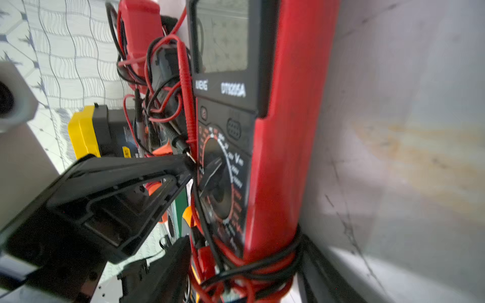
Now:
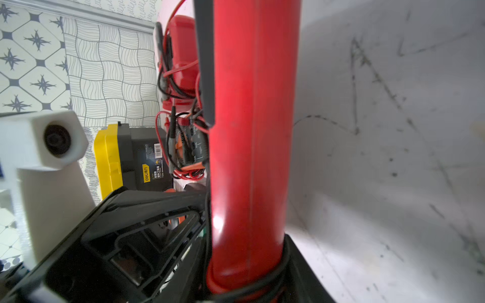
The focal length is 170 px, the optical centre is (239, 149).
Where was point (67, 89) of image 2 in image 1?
[36, 67]
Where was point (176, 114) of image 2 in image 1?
[142, 98]
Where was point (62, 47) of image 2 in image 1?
[24, 19]
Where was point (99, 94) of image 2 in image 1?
[73, 73]
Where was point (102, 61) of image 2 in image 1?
[72, 36]
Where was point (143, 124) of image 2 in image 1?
[124, 104]
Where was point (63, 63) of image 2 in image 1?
[27, 38]
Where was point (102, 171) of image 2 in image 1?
[81, 155]
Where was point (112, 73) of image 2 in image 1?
[84, 49]
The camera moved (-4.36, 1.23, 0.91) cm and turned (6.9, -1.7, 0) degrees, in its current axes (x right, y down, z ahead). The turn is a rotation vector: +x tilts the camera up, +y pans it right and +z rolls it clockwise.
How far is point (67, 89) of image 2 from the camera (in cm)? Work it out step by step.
Same point in image 1: (36, 67)
Lens distortion: small, but non-square pixels can throw off triangulation
Depth ≈ 53.4 cm
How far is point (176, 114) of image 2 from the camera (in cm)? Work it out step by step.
Same point in image 1: (142, 98)
Lens distortion: small
With the camera's turn undone = (142, 98) rotated by (-6.9, 1.7, 0) degrees = (151, 120)
Disparity in x = 151 − 176 = -25 px
Pixels from centre = 151 − 239 = -88 px
Depth = (focal length × move right − pixels from centre × move ahead) / disparity = (170 × (-4.36) − (-88) × 0.91) / (-25) = (-741.2 − (-80.08)) / (-25) = -661.12 / (-25) = 26.4 cm
